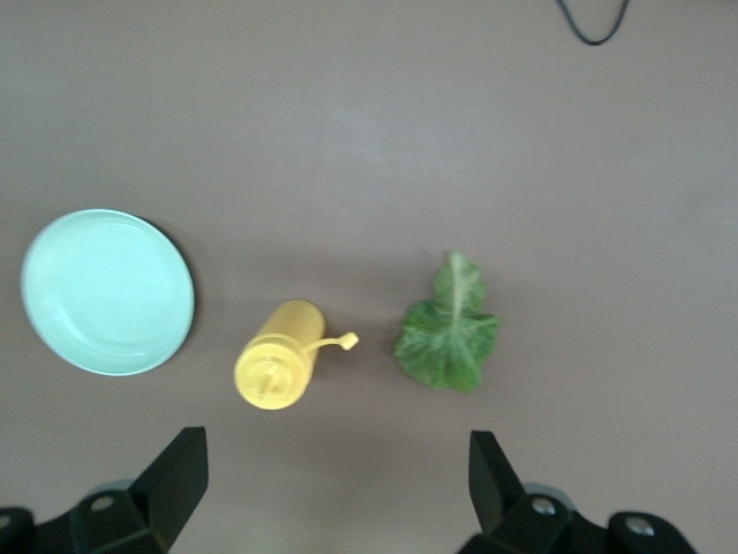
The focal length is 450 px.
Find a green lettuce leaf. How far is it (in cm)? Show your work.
Location: (444, 345)
Endpoints: (425, 383), (480, 274)
Size in the image = √((480 − 425)² + (383 − 274)²) = 122 px
Real size ≈ 14.8 cm
Depth = focal length × real size ÷ size in the image = 450 × 14.8 ÷ 122 = 54.6 cm
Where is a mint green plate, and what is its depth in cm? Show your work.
Location: (106, 283)
Endpoints: (44, 228), (171, 355)
Size in the image = √((171 − 44)² + (355 − 228)²) = 180 px
Real size ≈ 20.2 cm
Depth = focal length × real size ÷ size in the image = 450 × 20.2 ÷ 180 = 50.5 cm
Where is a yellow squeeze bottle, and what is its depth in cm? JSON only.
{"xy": [272, 374], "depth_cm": 37.5}
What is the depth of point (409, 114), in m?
0.50
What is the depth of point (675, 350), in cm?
54.1
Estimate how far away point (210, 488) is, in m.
0.59
